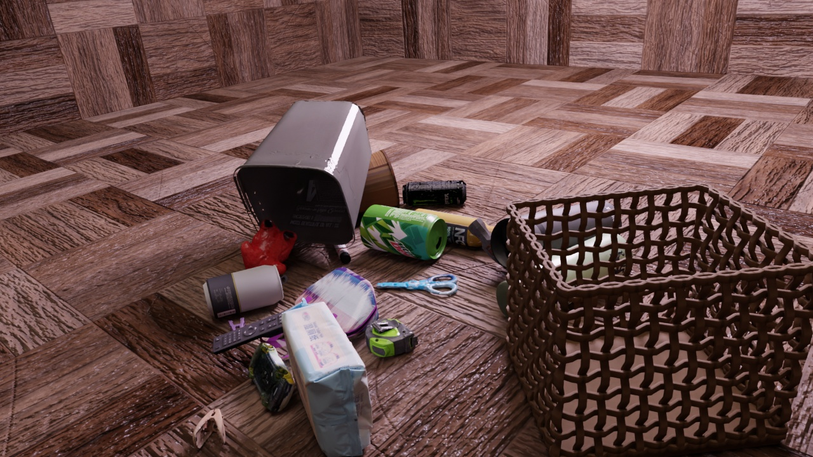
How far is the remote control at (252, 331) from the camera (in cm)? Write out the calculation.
Edge pixels: (213, 345), (281, 322)
Physical size across the view ~ 9.9 cm
Size in pixels = sqrt((281 - 213)**2 + (345 - 322)**2) = 72 px
Focal length ~ 580 px
Depth = focal length * physical size / size in pixels = 580 * 9.9 / 72 = 79.8 cm
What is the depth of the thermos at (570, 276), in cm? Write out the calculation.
Edge pixels: (495, 295), (625, 242)
Physical size across the view ~ 21.0 cm
Size in pixels = sqrt((625 - 495)**2 + (295 - 242)**2) = 140 px
Depth = focal length * physical size / size in pixels = 580 * 21.0 / 140 = 87.0 cm
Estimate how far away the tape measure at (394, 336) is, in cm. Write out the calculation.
Edge pixels: (365, 338), (417, 338)
Physical size across the view ~ 7.1 cm
Size in pixels = 417 - 365 = 52 px
Depth = focal length * physical size / size in pixels = 580 * 7.1 / 52 = 79.2 cm
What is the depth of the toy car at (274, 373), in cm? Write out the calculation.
Edge pixels: (258, 345), (286, 405)
Physical size across the view ~ 8.4 cm
Size in pixels = sqrt((286 - 258)**2 + (405 - 345)**2) = 66 px
Depth = focal length * physical size / size in pixels = 580 * 8.4 / 66 = 73.8 cm
